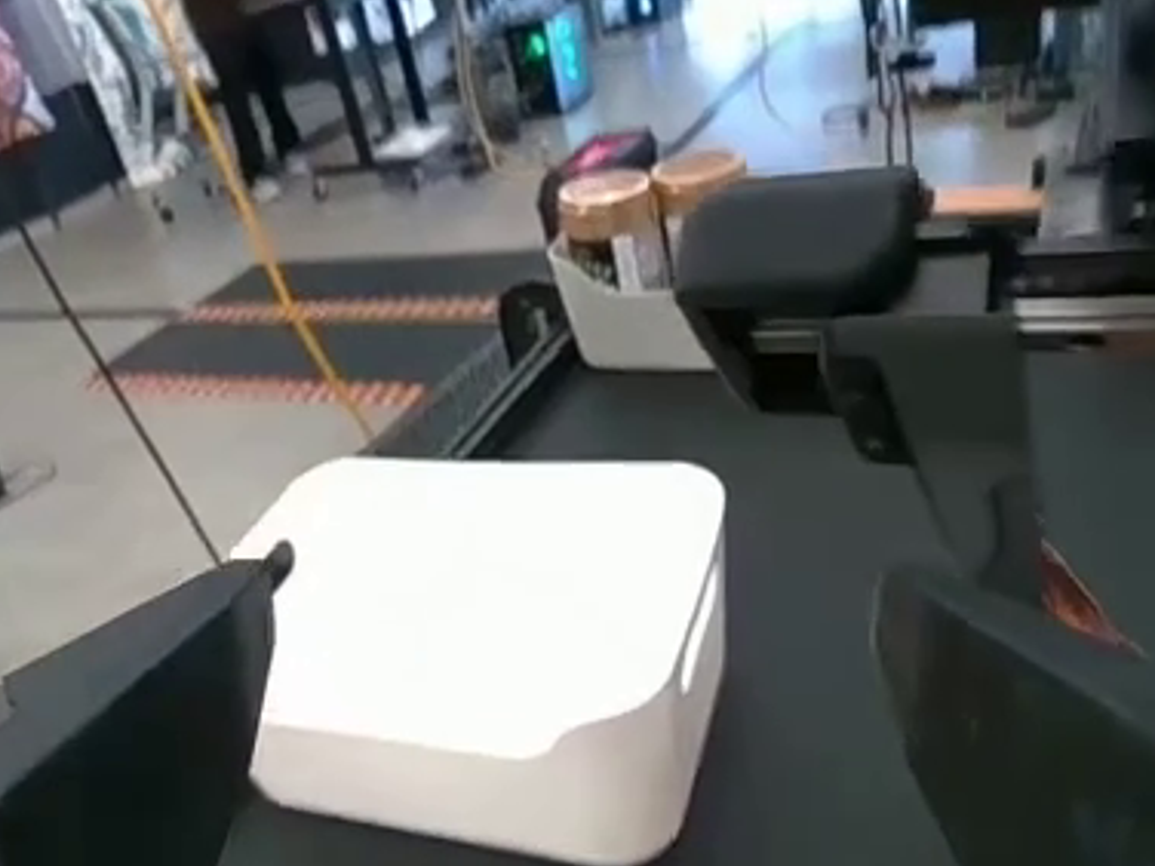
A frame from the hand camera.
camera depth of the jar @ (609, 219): 61 cm
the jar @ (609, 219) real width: 6 cm
